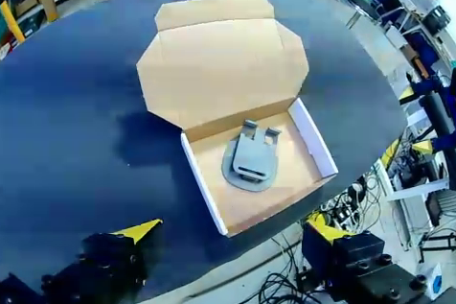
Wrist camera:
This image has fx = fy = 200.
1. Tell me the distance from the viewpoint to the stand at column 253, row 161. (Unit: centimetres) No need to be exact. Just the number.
28
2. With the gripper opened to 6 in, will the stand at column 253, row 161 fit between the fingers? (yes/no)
Yes.
